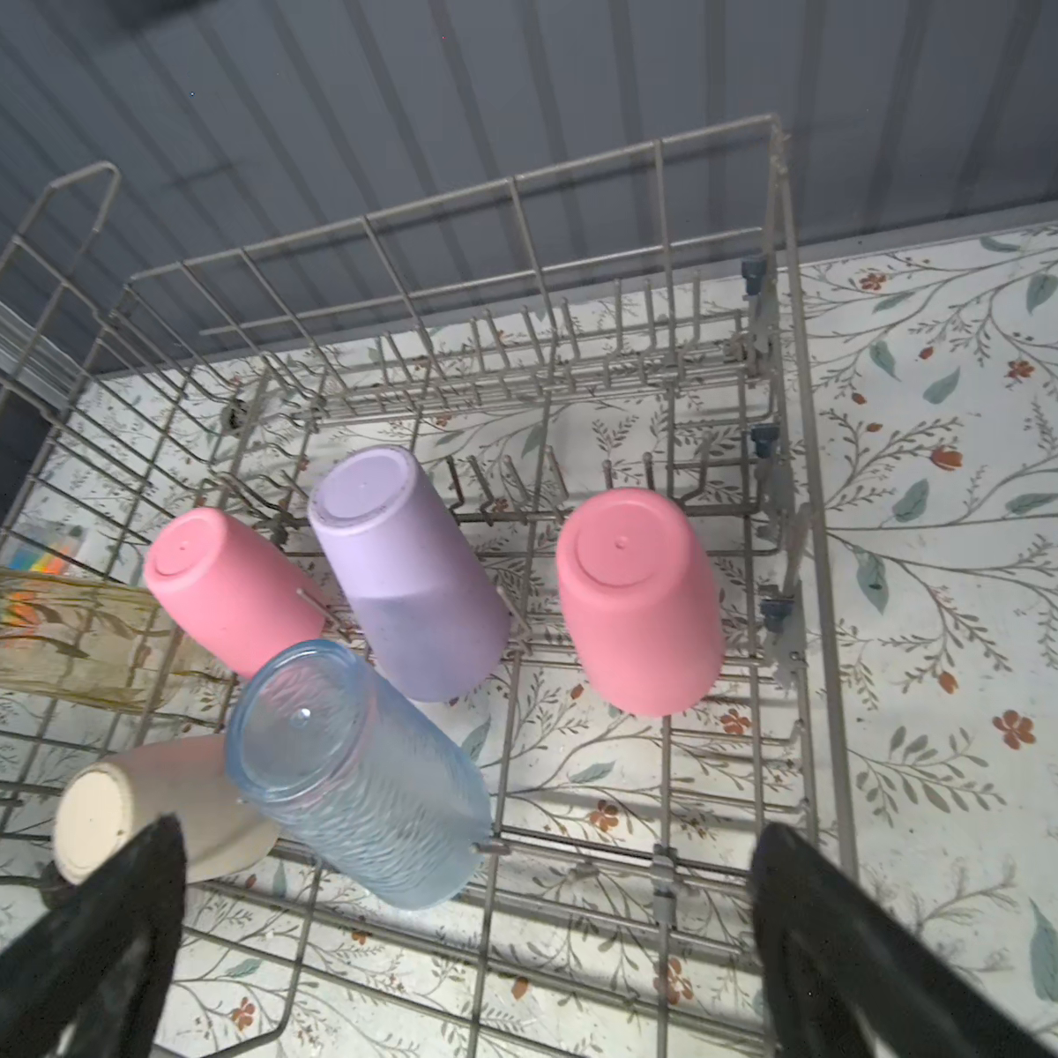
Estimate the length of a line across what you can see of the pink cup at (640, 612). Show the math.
True size ≈ 11.7 cm
Endpoints: (622, 488), (657, 717)
Size in the image = sqrt((657 - 622)^2 + (717 - 488)^2) = 232 px
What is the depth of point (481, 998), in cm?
30.0
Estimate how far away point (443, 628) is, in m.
0.320
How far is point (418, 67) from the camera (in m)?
0.428
